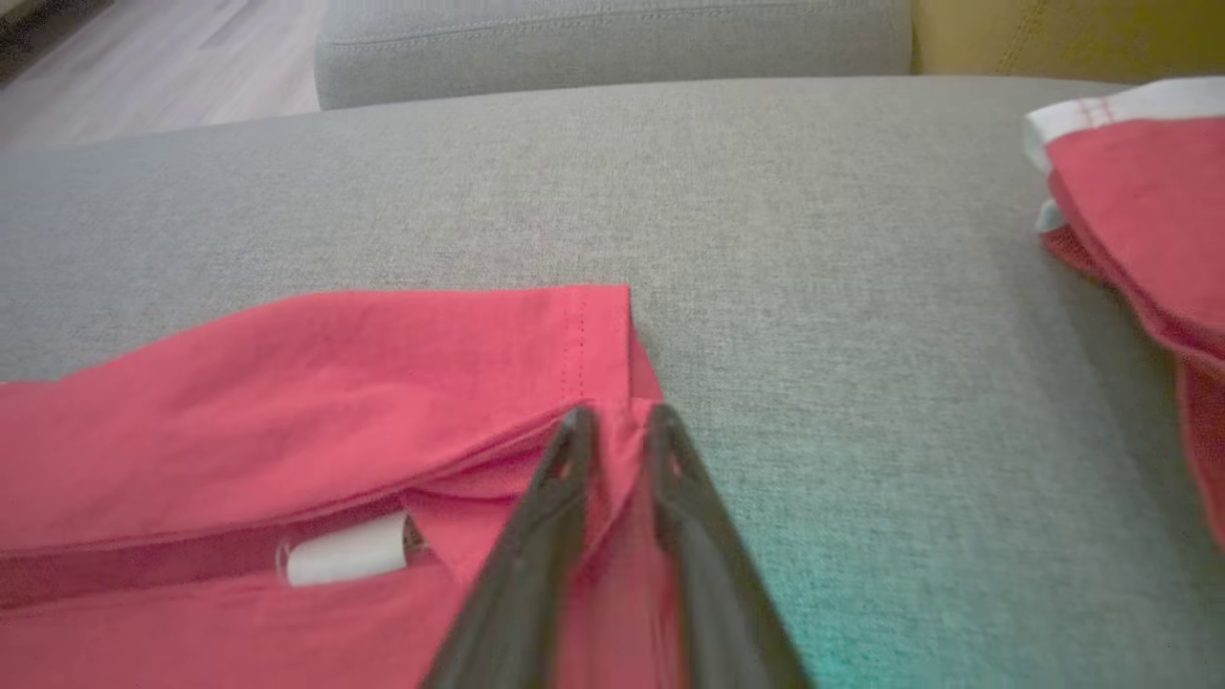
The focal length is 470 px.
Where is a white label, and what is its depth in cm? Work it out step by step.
Position in the image: (345, 560)
Endpoints: (285, 576), (419, 534)
Apparent size = sqrt((419 - 285)^2 + (576 - 534)^2) = 140 px
Real size: about 3.0 cm
Distance = focal length * real size / apparent size = 470 * 3.0 / 140 = 10.1 cm
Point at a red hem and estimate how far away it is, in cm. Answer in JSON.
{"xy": [612, 383], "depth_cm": 11.6}
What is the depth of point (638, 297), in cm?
15.3
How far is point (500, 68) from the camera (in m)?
0.395
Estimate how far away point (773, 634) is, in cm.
5.6
